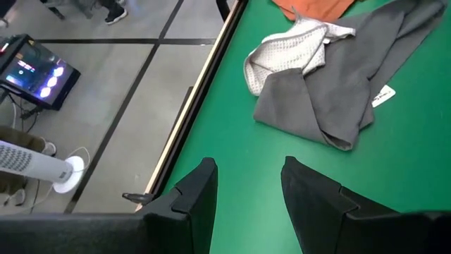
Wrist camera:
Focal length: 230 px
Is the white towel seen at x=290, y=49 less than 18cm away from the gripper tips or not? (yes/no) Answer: no
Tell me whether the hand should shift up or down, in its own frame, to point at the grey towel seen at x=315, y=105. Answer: down
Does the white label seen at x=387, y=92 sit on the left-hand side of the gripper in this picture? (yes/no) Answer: no
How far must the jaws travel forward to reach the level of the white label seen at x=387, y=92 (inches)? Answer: 12.4in
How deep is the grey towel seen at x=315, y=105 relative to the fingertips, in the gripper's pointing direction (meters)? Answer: 0.324m
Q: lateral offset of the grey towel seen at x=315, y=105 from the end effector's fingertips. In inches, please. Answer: right 6.1in
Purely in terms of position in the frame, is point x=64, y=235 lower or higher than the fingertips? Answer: lower
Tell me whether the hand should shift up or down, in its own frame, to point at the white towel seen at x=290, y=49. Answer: up
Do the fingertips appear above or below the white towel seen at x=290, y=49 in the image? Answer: below
